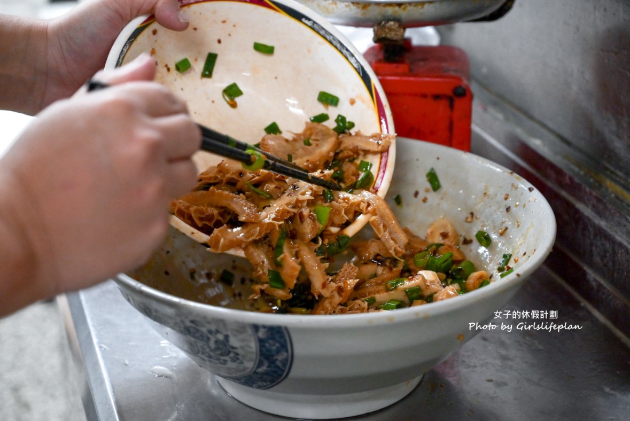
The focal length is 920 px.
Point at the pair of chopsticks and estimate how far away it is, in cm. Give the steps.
Location: (243, 155)
Edge pixels: (87, 86), (340, 189)
Apparent span = √((340 - 87)² + (189 - 86)²) = 273 px
True span ≈ 16.0 cm
Distance from the camera = focal length · true span / apparent span = 920 · 16.0 / 273 = 53.9 cm
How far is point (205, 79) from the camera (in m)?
0.699
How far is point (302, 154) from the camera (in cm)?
68.5
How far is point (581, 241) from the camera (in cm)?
72.3
